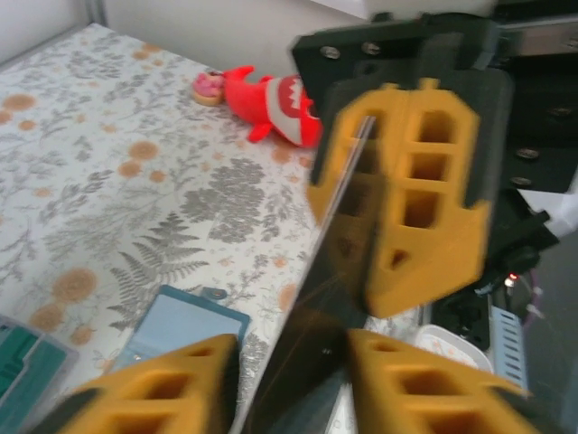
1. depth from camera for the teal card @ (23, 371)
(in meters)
0.287 meters, roughly.
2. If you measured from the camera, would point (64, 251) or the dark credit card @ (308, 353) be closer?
That would be the dark credit card @ (308, 353).
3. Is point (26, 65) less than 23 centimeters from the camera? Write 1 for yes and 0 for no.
0
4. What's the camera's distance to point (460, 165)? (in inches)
It's 3.6 inches away.
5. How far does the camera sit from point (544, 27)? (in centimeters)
Depth: 10.4 centimeters.
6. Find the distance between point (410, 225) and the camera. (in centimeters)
I'd say 10.6 centimeters.
